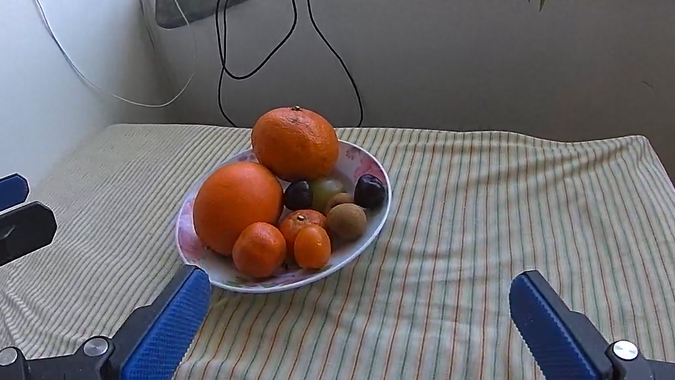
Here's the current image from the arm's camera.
**How much jaw opening does the tiny orange fruit seen at <313, 246> require (mm)?**
24 millimetres

**Tell me how far into the scene the floral plate seen at <353, 163> sits, measured from the camera. [mm]**
319 millimetres

**How far is the dark round fruit seen at <369, 190> located from the tiny orange fruit seen at <313, 246> (mm)?**
62 millimetres

